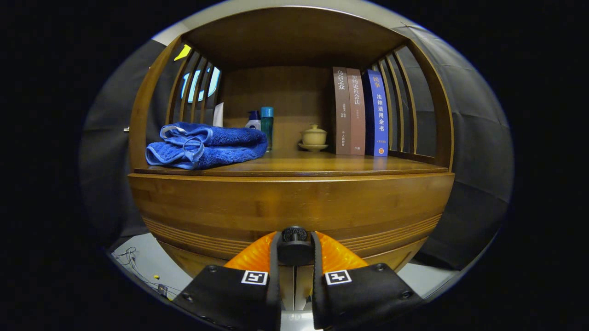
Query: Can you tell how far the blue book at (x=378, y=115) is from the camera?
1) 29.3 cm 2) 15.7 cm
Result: 1
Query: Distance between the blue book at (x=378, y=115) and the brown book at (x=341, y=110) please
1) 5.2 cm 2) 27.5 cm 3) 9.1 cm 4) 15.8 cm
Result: 3
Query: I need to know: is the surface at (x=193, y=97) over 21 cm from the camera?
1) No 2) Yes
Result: 2
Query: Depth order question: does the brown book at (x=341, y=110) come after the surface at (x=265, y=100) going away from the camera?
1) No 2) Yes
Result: 1
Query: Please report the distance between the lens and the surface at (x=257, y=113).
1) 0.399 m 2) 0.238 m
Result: 1
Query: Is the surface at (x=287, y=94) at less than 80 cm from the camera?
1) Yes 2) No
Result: 1
